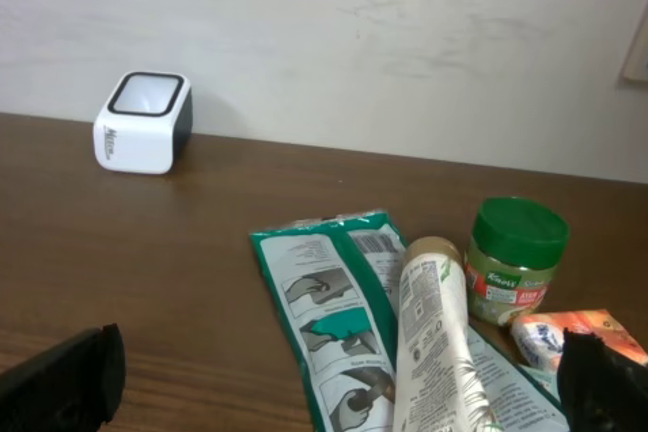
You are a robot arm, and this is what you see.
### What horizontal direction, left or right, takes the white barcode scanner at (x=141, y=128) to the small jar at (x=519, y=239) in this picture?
right

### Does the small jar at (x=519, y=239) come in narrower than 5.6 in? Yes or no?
yes

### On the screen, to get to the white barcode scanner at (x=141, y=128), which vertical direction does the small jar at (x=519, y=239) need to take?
up

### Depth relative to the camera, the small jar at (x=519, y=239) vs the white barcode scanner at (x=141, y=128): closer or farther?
closer

